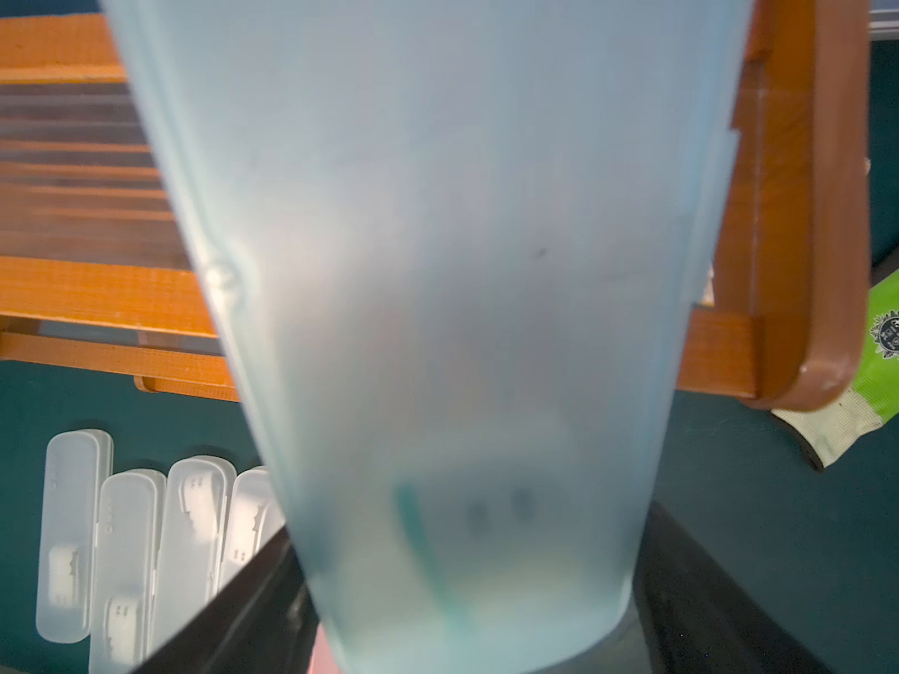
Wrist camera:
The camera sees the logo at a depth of 32.0 centimeters.
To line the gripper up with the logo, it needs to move 36.3 centimeters to the right.
